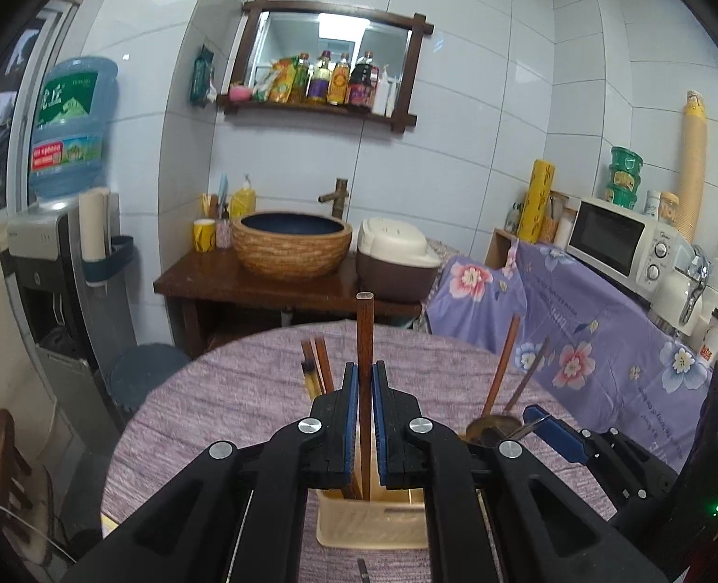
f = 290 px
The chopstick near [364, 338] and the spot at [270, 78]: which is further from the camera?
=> spot at [270, 78]
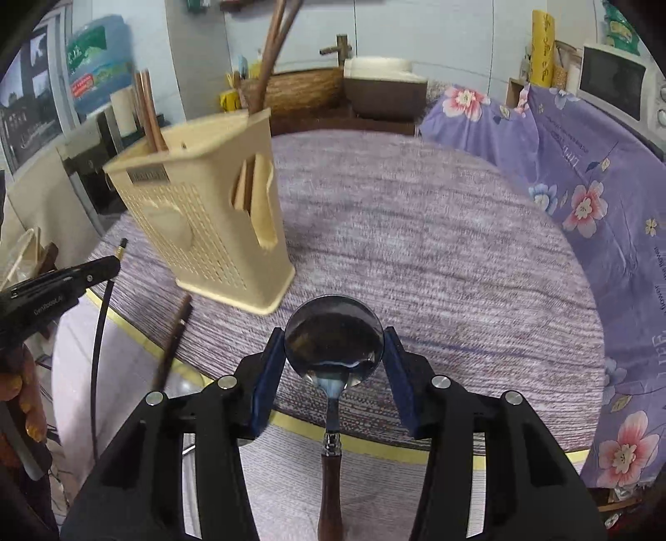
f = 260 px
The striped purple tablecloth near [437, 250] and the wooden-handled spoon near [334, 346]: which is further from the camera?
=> striped purple tablecloth
